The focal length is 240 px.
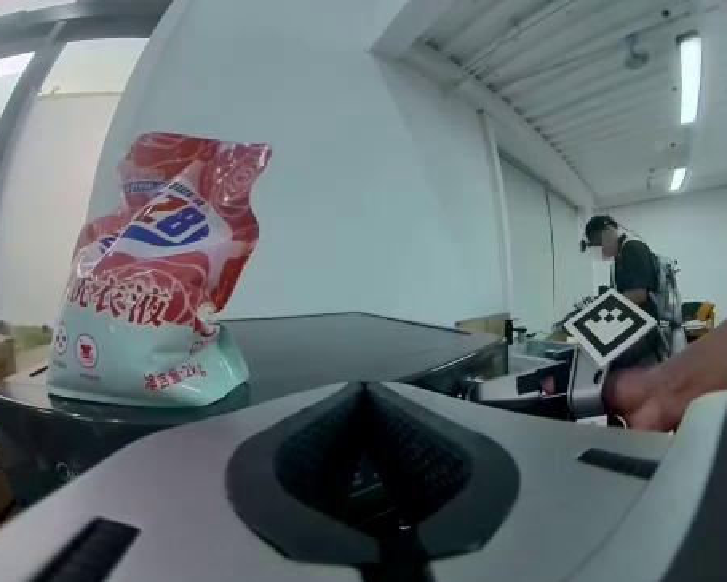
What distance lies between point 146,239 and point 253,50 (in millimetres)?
1333

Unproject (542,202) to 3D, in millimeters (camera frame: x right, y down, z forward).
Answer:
(2420, -1143, 2695)

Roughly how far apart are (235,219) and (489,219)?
1.875m

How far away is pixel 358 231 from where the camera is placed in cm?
108.7

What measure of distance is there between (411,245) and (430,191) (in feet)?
1.267

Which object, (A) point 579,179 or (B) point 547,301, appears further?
(A) point 579,179

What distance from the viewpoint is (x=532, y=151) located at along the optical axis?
7.137ft

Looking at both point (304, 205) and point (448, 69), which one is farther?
point (448, 69)

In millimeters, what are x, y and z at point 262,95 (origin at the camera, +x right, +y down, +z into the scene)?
(-451, -865, 828)

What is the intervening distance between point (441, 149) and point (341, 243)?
1.015 meters

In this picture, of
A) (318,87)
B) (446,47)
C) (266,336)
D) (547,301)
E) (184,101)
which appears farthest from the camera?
(547,301)

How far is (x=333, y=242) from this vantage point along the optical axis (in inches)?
40.33

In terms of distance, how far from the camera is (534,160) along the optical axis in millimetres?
2346

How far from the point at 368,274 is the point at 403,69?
144.1 centimetres

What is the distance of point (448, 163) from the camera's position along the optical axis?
1.426 m

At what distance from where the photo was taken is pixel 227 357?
18.7cm

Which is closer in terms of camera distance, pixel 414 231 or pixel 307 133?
pixel 307 133

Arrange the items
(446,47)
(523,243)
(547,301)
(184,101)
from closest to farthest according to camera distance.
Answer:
1. (184,101)
2. (446,47)
3. (523,243)
4. (547,301)

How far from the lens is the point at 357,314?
70.4 centimetres

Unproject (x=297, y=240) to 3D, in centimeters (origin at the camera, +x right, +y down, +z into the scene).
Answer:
(-26.7, -20.3, 94.7)

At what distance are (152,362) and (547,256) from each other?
3638 mm

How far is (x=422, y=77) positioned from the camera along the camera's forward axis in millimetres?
1334

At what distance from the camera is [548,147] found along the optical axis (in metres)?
2.306
